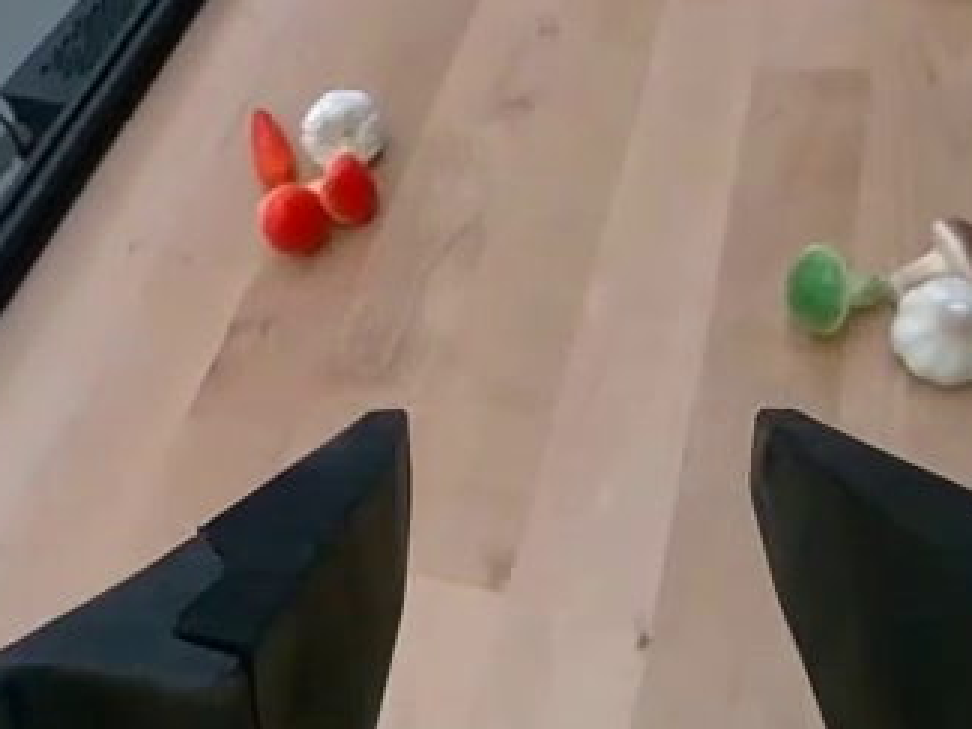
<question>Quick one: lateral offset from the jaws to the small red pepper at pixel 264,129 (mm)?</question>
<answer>Left 120 millimetres.</answer>
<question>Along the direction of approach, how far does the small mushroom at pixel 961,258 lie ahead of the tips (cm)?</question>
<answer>Approximately 21.2 centimetres.</answer>
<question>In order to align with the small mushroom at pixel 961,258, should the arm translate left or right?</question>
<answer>Right.</answer>
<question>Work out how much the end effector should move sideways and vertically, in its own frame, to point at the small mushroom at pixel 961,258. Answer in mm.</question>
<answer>Right 144 millimetres, then down 41 millimetres.</answer>
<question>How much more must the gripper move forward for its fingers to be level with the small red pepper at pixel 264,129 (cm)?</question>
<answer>Approximately 35.8 centimetres.</answer>
